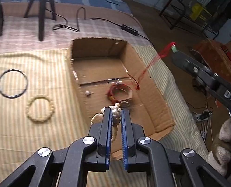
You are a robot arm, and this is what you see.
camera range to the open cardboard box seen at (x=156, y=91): 0.33 meters
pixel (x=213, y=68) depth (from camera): 1.33 meters
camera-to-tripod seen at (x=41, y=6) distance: 0.28 meters
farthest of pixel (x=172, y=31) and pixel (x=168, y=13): pixel (x=168, y=13)
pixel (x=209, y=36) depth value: 2.55 meters
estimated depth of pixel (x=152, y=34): 1.35 meters
